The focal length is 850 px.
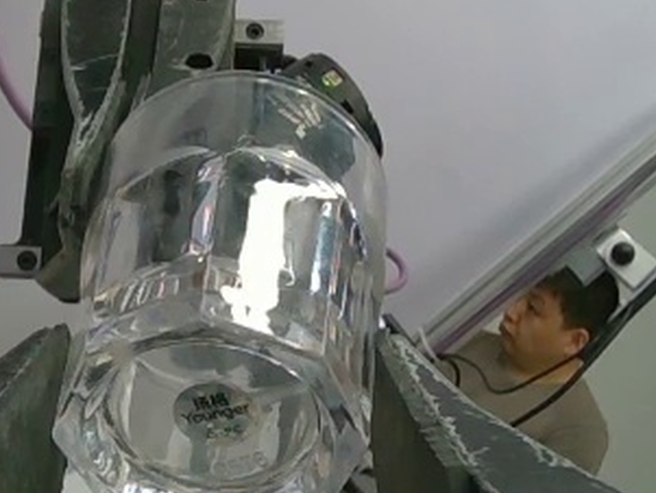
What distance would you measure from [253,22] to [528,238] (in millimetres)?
665

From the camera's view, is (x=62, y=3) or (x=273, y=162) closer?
(x=273, y=162)

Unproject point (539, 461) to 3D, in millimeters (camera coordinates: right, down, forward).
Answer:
(22, 23, 92)

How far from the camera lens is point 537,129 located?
861 millimetres

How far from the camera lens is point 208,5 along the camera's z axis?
0.25 metres

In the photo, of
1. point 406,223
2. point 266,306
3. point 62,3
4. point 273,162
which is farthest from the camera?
point 406,223

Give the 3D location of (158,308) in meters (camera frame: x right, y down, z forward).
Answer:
(-0.025, 0.009, 0.122)

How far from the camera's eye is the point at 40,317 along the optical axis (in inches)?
33.32

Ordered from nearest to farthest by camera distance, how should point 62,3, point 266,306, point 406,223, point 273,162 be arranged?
1. point 266,306
2. point 273,162
3. point 62,3
4. point 406,223

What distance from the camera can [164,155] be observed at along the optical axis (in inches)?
5.96

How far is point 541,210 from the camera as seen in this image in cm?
89.4

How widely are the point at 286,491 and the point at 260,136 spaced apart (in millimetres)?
61

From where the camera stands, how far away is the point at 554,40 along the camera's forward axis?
2.718 feet

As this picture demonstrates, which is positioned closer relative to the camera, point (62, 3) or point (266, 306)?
point (266, 306)

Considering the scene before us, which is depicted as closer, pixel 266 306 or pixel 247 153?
pixel 266 306

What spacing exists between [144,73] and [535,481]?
0.598 ft

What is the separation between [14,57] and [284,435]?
70.6cm

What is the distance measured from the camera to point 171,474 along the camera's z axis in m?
0.13

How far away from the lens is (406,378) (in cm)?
11.9

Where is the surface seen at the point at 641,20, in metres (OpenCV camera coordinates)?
(0.303, -0.220, 0.837)

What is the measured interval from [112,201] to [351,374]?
0.06m

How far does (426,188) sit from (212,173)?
728mm

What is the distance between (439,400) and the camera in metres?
0.11
